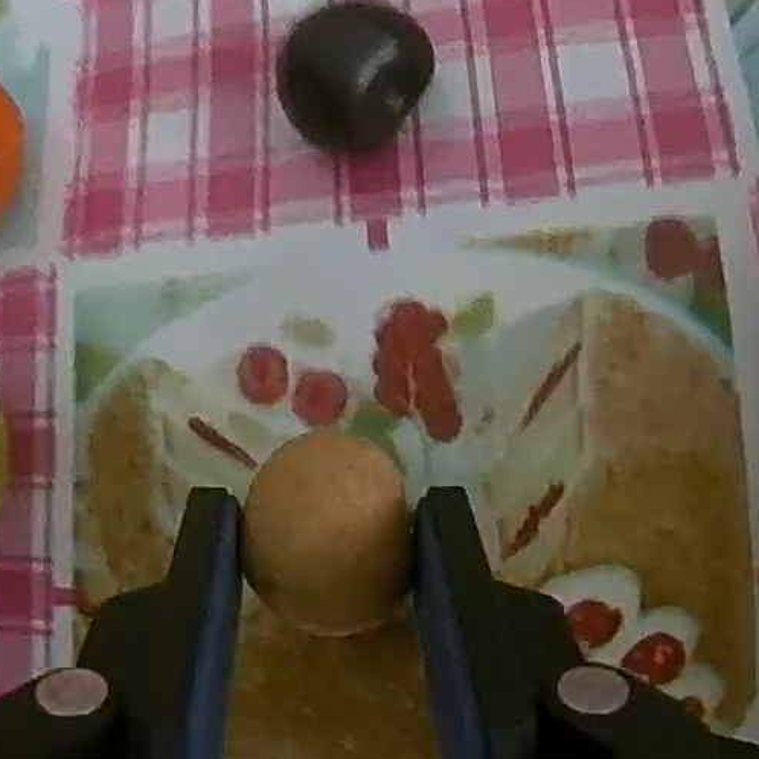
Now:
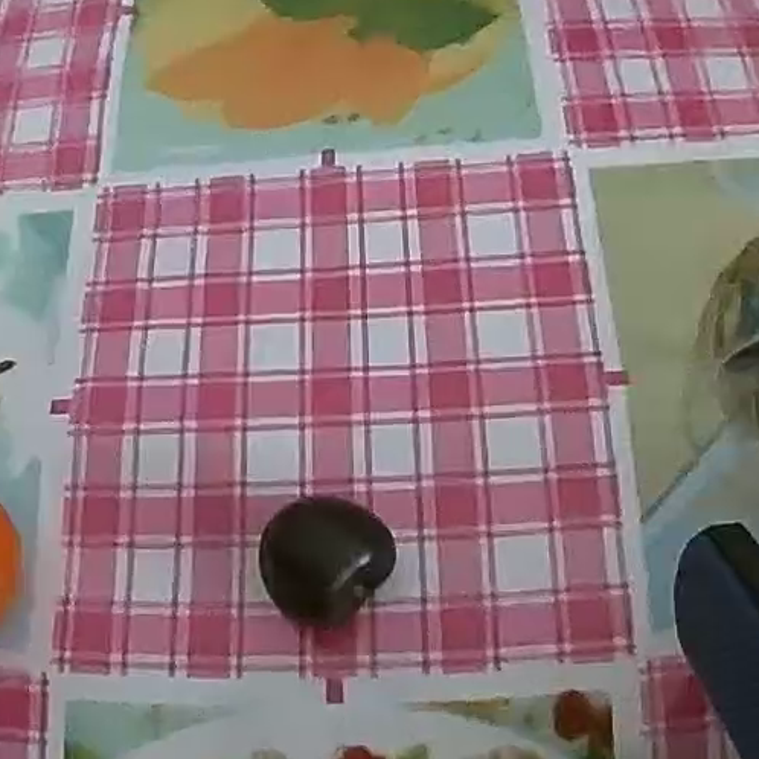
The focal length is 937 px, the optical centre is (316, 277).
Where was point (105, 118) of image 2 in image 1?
out of view
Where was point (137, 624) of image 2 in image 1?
[152, 190]
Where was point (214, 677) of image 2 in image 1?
[237, 237]
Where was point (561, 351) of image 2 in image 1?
out of view
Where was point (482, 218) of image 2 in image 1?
out of view
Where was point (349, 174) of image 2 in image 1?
out of view
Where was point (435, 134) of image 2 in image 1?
out of view
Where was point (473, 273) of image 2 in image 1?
out of view
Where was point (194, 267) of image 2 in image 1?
out of view
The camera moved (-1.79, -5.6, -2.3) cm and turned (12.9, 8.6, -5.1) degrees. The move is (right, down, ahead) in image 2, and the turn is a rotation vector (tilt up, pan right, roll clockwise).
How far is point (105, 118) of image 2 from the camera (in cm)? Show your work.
In image 1: out of view, so can't triangulate
Depth: about 25.6 cm
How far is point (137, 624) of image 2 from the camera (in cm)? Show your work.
In image 1: (152, 190)
Lens distortion: too large to triangulate
Depth: about 18.8 cm
